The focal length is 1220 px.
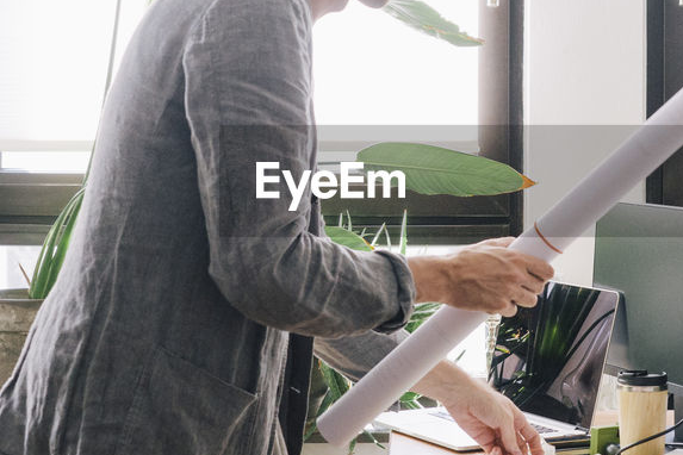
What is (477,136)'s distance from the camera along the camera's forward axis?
303 centimetres

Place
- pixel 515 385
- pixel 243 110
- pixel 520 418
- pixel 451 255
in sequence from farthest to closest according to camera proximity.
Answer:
pixel 515 385
pixel 520 418
pixel 451 255
pixel 243 110

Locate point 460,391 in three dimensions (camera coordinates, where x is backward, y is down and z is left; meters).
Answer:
(-1.70, 0.23, -0.17)

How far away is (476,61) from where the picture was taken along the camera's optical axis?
3.02 metres

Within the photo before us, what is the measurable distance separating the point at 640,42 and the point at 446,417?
1.13m

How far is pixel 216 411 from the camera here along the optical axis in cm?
129

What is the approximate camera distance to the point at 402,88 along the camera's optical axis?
9.88 feet

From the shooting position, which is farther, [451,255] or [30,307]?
[30,307]

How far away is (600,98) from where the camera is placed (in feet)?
9.38

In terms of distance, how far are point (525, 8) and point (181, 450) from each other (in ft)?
6.33

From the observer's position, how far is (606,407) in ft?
9.04

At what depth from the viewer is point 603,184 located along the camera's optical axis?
139cm

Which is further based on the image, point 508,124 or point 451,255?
point 508,124

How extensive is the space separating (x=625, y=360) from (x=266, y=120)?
1191 millimetres

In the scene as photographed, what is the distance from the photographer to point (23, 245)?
3153 millimetres

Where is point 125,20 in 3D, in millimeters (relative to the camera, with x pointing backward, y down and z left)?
(-2973, -499, 516)

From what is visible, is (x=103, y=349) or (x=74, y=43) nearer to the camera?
(x=103, y=349)

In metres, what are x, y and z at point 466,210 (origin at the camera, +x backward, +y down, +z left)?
(-3.04, -0.04, -0.31)

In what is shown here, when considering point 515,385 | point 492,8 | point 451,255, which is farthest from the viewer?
point 492,8

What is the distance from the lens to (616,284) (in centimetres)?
224

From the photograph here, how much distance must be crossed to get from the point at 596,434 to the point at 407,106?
1240mm

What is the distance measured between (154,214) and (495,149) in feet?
6.10

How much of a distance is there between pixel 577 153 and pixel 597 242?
0.63m
